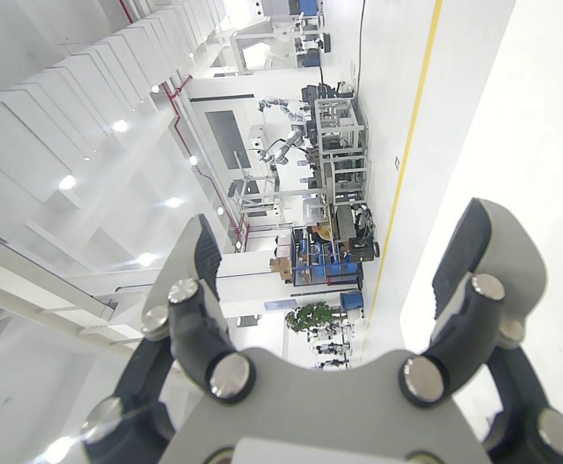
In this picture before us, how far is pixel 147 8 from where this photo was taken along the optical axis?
447.6 cm

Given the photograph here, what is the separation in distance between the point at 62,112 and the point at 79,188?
1.506 metres

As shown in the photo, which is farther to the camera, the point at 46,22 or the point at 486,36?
the point at 46,22

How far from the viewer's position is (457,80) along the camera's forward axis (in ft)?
4.073

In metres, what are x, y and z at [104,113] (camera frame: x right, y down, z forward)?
(-2.386, -1.689, 3.848)

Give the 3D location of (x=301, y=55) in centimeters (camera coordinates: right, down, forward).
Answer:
(51.7, -454.9, 595.9)

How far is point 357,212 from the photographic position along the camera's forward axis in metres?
4.501

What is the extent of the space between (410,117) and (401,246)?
56.44 inches

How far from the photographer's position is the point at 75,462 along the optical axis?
16.331 feet

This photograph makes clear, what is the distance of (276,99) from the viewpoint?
448.6 cm

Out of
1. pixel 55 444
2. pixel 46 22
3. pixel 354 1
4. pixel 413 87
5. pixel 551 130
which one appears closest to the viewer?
pixel 551 130

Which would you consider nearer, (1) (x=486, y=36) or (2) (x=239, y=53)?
(1) (x=486, y=36)

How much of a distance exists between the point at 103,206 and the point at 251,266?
3170 millimetres

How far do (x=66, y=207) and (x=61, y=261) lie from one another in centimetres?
87.9

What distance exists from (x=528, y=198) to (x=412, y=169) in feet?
7.297

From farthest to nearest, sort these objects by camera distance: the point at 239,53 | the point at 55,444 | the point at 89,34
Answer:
the point at 239,53 → the point at 55,444 → the point at 89,34

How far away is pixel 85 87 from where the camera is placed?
3.568 metres

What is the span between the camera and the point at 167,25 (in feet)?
14.831

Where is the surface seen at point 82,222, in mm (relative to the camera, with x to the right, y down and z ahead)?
(-2906, -216, 4488)

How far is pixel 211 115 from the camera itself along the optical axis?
22.176 ft

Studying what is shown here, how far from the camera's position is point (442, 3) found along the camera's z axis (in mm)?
1262

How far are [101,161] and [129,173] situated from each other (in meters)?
0.415

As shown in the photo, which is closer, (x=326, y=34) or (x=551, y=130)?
(x=551, y=130)
